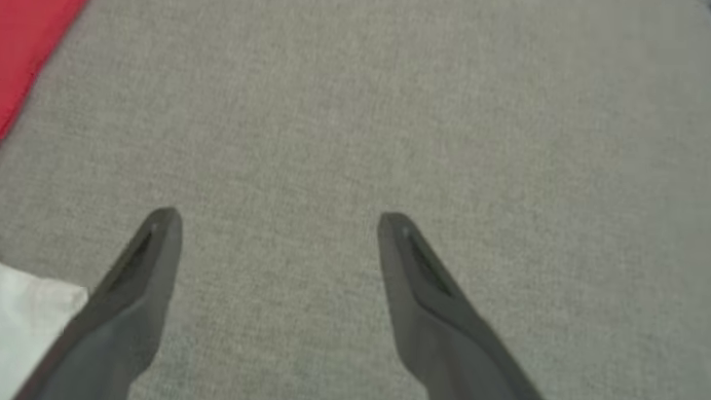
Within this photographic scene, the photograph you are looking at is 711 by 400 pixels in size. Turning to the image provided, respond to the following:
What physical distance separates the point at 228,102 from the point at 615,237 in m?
0.187

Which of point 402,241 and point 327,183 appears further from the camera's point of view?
point 327,183

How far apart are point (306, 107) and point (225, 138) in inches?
1.67

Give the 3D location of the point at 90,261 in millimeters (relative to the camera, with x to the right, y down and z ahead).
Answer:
(-101, 24, 179)

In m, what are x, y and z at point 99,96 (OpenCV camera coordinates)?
(-0.115, -0.047, 0.208)

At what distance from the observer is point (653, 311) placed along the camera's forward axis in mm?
243

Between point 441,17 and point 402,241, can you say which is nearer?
point 402,241

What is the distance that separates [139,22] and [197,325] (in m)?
0.153

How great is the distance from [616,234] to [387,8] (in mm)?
159

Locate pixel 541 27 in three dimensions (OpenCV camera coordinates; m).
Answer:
(0.105, -0.099, 0.307)

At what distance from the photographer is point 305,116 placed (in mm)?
233

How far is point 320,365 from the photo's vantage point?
0.621ft

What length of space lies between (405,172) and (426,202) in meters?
0.016

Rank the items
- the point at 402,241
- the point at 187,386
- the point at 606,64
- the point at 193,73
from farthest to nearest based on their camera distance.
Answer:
1. the point at 606,64
2. the point at 193,73
3. the point at 187,386
4. the point at 402,241

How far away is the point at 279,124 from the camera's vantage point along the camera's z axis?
227 millimetres

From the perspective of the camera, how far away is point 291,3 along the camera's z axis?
0.264 meters

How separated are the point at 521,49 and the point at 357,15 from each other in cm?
9.2

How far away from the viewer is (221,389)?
0.177 m

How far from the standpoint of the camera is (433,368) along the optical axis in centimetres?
8.2

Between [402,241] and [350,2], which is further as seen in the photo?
[350,2]

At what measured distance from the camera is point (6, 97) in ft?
0.641

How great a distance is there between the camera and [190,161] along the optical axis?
0.678 ft

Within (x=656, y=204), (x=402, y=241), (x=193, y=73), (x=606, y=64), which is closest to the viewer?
(x=402, y=241)
